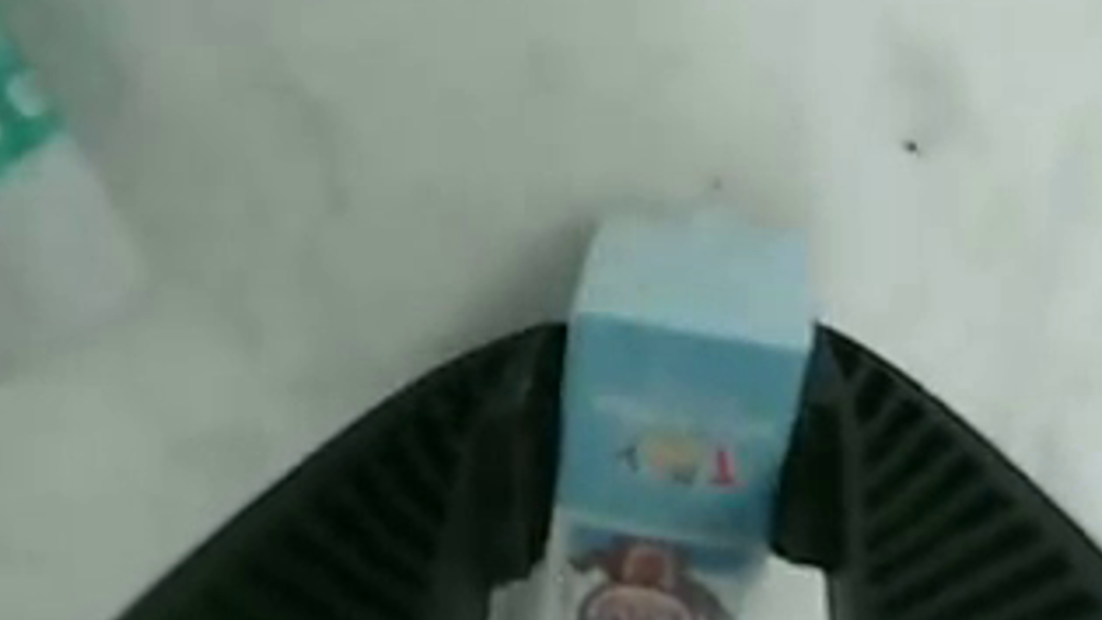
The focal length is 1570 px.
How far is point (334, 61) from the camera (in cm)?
12.4
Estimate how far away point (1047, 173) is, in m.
0.12
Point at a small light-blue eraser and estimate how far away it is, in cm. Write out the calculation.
Location: (645, 502)
Opposite edges: (549, 573), (747, 598)
Size in the image = √((747 - 549)² + (598 - 573)²) = 200 px
Actual size ≈ 1.6 cm
Distance from the camera = focal length · actual size / size in the image = 1570 · 1.6 / 200 = 12.6 cm
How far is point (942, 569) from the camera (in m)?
0.10
